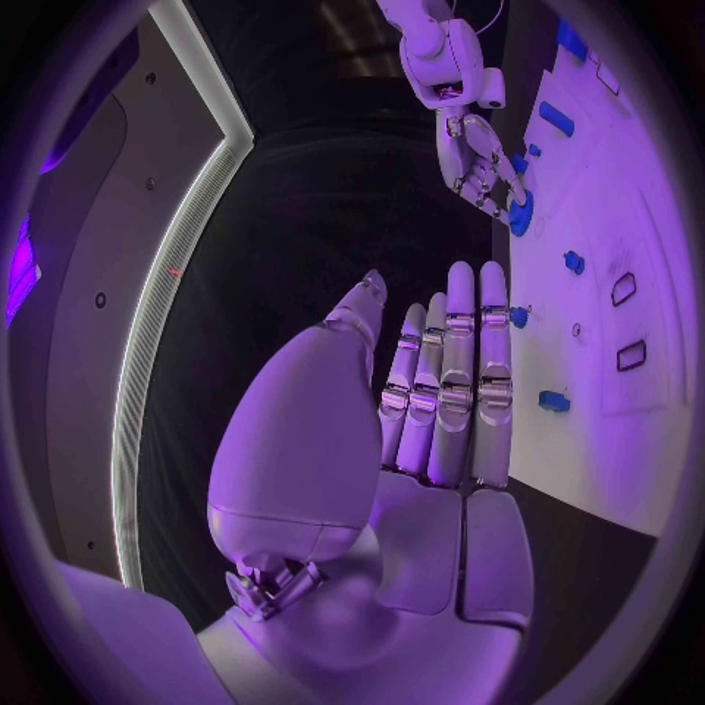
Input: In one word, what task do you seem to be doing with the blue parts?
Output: Assembly
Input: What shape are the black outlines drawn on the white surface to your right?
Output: They are roughly rectangular.
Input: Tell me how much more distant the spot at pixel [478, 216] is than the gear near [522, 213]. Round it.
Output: 39 centimeters
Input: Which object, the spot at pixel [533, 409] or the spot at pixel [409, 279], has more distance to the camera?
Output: the spot at pixel [409, 279]
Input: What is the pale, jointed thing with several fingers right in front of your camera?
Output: A robot hand
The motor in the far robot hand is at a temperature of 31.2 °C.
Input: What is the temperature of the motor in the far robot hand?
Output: 31.2 °C
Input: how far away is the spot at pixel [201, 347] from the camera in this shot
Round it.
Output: 69 centimeters
